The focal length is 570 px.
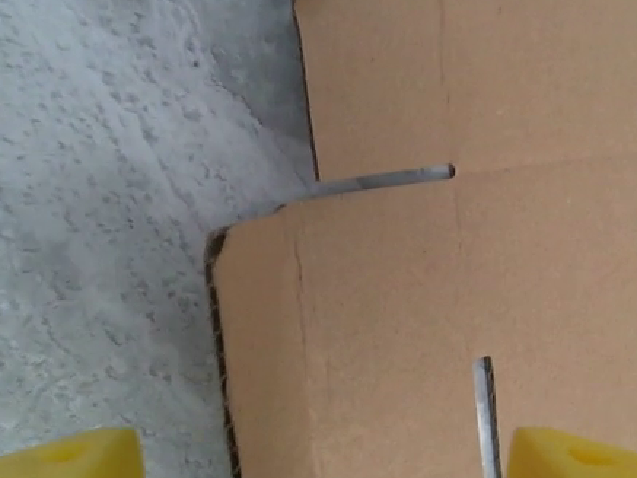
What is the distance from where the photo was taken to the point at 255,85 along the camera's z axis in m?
0.134

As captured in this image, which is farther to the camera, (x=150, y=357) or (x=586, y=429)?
(x=586, y=429)

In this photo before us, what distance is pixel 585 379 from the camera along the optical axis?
0.177m

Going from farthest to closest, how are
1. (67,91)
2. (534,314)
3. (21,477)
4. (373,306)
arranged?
(534,314) > (373,306) > (67,91) > (21,477)

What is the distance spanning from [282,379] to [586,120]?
0.392 feet

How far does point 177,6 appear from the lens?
0.126m

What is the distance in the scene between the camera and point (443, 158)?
0.154 metres

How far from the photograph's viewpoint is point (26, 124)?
116 mm

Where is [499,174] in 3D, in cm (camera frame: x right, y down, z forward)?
(5.1, -1.8, 16.2)

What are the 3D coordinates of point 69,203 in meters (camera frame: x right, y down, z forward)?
(-0.052, -0.007, 0.119)

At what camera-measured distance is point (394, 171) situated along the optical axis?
149 millimetres

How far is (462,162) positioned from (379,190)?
0.088 feet

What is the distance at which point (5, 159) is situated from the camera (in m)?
0.114

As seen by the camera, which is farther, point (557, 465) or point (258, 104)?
point (258, 104)

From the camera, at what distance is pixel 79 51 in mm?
119

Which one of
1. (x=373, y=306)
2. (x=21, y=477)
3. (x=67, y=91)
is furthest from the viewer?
(x=373, y=306)

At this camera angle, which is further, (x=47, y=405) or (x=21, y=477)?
(x=47, y=405)

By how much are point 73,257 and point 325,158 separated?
6.2 centimetres

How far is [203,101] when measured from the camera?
0.129 meters

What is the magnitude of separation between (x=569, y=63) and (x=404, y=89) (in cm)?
5.8

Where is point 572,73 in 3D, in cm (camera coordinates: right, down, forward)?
(7.6, -4.9, 17.0)

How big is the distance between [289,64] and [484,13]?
60mm

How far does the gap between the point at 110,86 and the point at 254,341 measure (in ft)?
0.214
